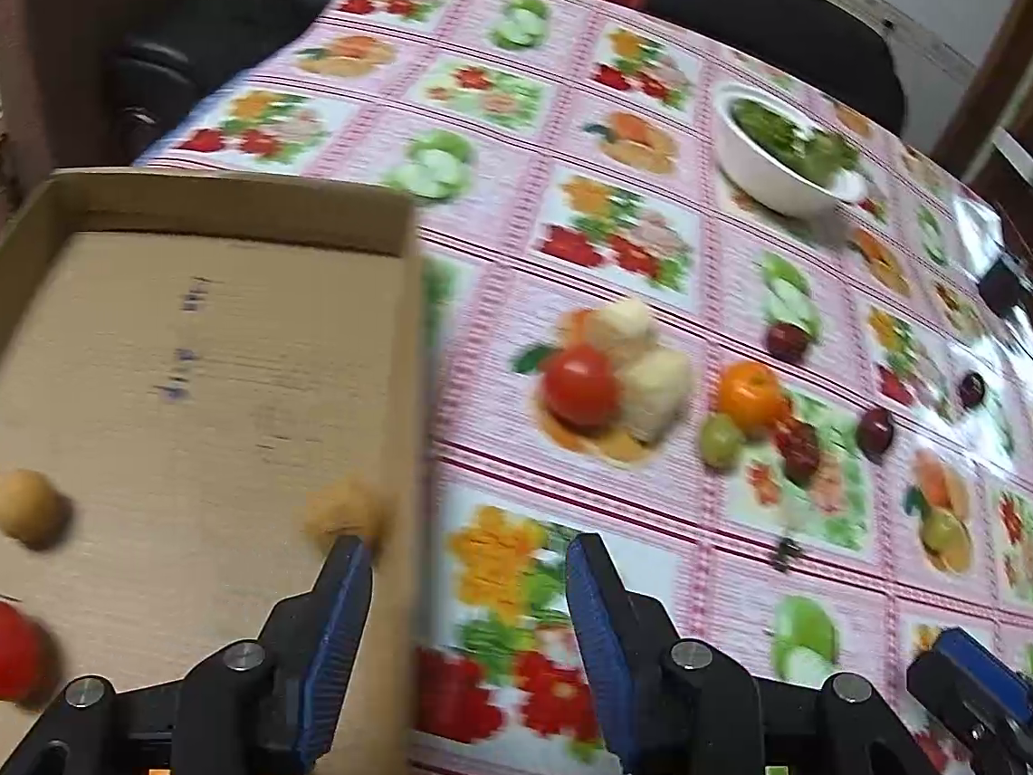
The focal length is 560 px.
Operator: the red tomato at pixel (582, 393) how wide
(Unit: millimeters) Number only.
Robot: 32
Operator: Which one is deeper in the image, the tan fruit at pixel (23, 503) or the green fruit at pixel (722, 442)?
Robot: green fruit
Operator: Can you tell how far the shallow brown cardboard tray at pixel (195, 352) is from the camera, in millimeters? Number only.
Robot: 220
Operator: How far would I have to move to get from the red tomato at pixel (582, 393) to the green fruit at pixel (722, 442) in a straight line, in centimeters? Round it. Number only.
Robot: 7
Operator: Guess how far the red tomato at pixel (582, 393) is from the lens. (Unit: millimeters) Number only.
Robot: 226
